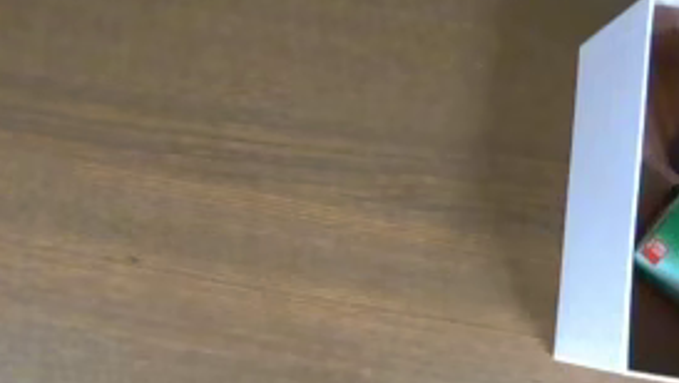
### Work out how far the surface at (x=389, y=113) is from the camera's viewpoint.
0.488 meters

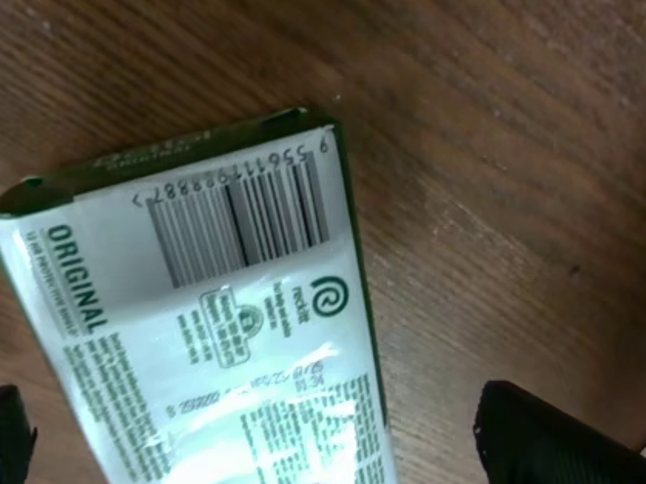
### Work out how far the surface at (x=344, y=110) is from the camera's viewpoint.
0.100 meters

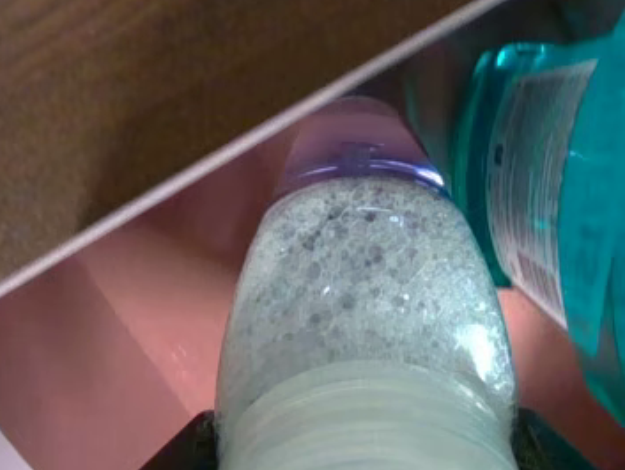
### Work out how far the surface at (x=117, y=4) is from the camera's viewpoint.
0.199 meters

